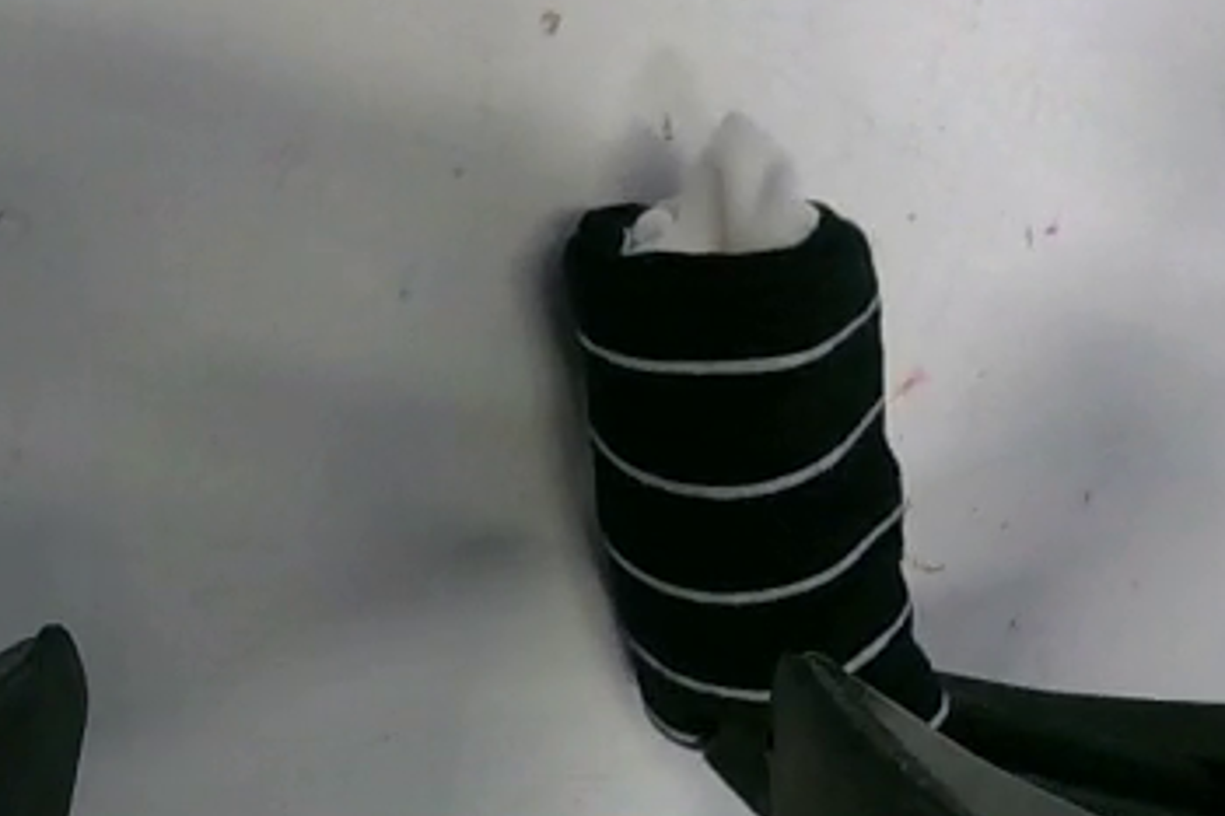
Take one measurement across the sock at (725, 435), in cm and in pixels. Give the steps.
Actual size ≈ 3.9 cm
Opposite edges: (593, 457), (884, 410)
Apparent size = √((884 − 593)² + (457 − 410)²) = 295 px
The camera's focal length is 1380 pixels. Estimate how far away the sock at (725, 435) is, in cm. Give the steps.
Depth = focal length × actual size ÷ apparent size = 1380 × 3.9 ÷ 295 = 18.2 cm
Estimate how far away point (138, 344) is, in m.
0.163
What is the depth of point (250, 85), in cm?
15.9
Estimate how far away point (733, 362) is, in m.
0.170
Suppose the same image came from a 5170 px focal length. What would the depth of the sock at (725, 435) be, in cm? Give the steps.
Depth = focal length × actual size ÷ apparent size = 5170 × 3.9 ÷ 295 = 68.3 cm
